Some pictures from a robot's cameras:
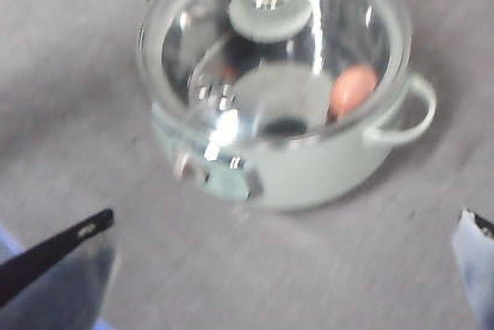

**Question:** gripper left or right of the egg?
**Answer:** left

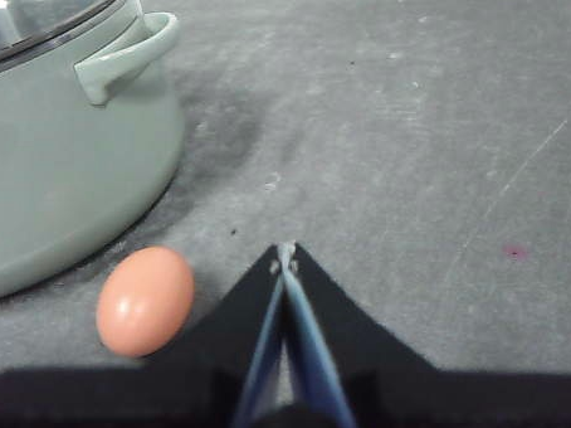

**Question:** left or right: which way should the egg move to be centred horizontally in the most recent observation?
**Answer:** right

